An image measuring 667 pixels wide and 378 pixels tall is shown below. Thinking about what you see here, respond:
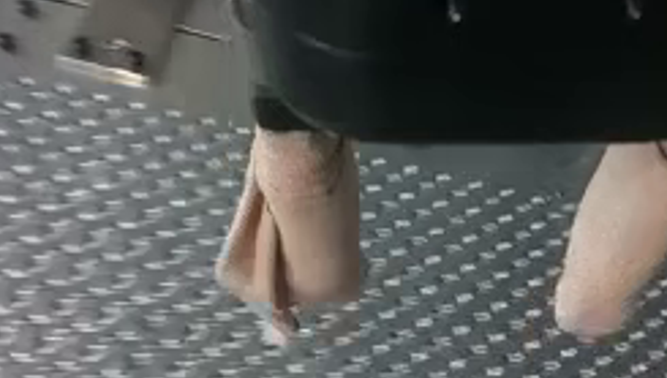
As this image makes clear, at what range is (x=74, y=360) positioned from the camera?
390mm

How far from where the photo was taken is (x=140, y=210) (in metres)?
0.443

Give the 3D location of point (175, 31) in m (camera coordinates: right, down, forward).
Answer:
(-0.096, -0.096, 0.525)

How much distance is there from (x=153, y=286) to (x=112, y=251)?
2.9 centimetres

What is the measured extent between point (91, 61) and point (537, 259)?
0.279 m

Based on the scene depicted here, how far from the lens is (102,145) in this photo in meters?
0.466

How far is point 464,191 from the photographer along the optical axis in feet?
1.583

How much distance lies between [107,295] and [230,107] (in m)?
0.138

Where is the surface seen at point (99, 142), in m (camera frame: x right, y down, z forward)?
(-0.126, -0.025, 0.467)

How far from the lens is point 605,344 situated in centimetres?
43.3

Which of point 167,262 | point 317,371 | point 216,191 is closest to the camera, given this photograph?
point 317,371

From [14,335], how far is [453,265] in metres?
0.218

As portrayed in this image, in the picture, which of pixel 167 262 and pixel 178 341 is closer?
pixel 178 341

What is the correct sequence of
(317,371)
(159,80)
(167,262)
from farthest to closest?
1. (159,80)
2. (167,262)
3. (317,371)

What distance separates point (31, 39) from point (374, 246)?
234 mm

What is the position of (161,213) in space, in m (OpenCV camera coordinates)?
(-0.089, 0.013, 0.444)

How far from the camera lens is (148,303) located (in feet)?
1.351

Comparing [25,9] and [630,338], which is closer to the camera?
[630,338]

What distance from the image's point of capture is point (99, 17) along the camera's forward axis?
0.516 meters

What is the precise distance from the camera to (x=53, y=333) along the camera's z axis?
396 millimetres

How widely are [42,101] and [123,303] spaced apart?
13.6 cm

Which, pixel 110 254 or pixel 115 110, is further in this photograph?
pixel 115 110

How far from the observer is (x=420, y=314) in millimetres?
429
